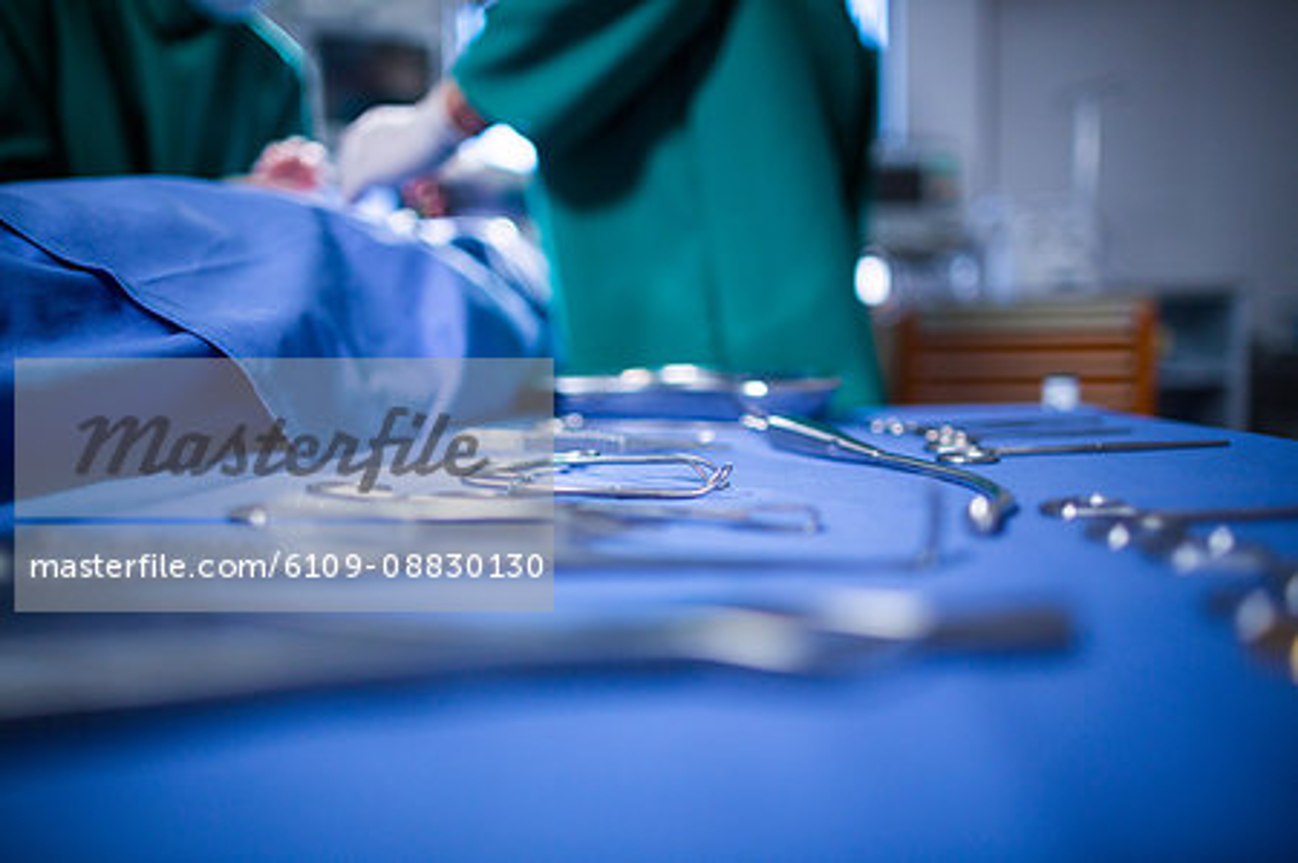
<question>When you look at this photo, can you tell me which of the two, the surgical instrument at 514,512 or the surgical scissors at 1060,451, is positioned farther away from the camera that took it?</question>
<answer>the surgical scissors</answer>
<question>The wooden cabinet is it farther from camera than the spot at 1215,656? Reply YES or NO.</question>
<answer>YES</answer>
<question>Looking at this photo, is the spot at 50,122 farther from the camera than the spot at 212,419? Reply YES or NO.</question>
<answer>YES</answer>
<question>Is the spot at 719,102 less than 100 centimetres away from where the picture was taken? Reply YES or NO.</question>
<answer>YES</answer>
